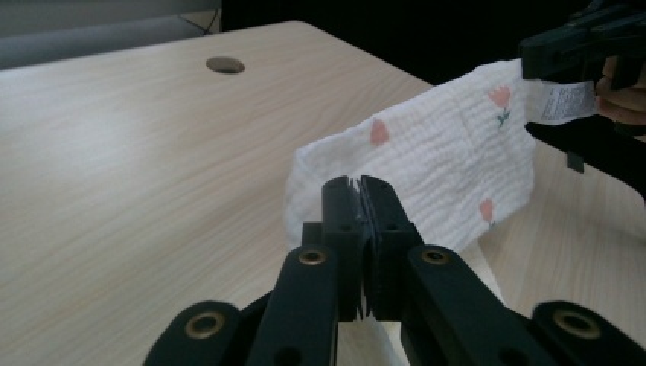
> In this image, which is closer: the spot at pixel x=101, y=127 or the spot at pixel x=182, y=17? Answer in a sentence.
I'd say the spot at pixel x=101, y=127.
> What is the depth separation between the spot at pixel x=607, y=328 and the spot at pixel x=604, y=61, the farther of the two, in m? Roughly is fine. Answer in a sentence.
The gap is 0.19 m.
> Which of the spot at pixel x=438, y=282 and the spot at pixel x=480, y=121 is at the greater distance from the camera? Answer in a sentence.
The spot at pixel x=480, y=121 sits farther back.
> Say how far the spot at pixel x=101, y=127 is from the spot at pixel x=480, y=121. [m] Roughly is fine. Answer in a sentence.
That's roughly 0.31 m.
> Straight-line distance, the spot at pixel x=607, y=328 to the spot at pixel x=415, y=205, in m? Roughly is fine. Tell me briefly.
Roughly 0.14 m.
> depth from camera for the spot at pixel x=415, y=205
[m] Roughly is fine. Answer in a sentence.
It's about 0.19 m away.
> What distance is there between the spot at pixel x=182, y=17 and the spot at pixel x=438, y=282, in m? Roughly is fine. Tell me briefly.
About 2.15 m, straight-line.
